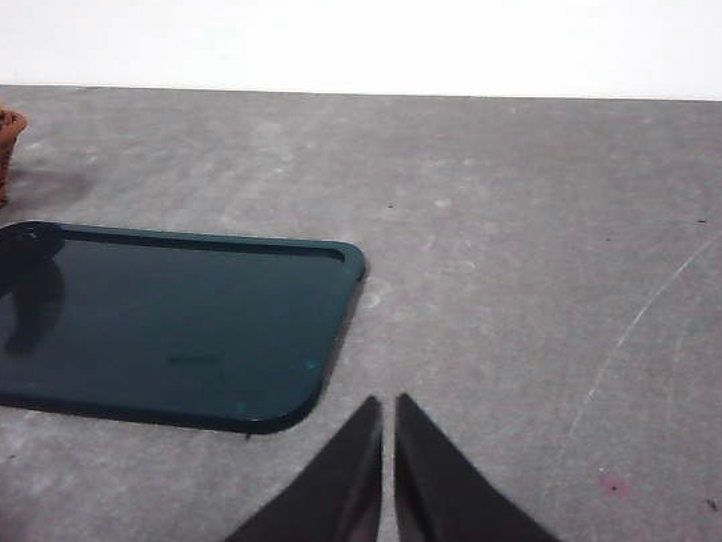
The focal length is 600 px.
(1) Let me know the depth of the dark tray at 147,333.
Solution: Approx. 13.4 in.
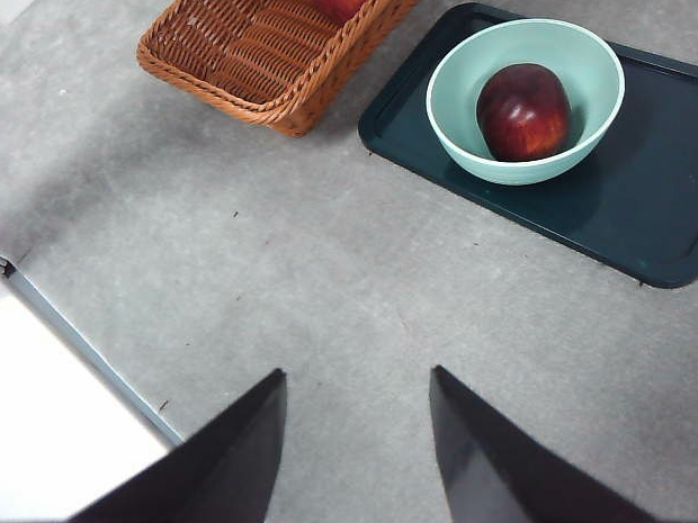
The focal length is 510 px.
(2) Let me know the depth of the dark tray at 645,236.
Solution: Approx. 12.5 in.
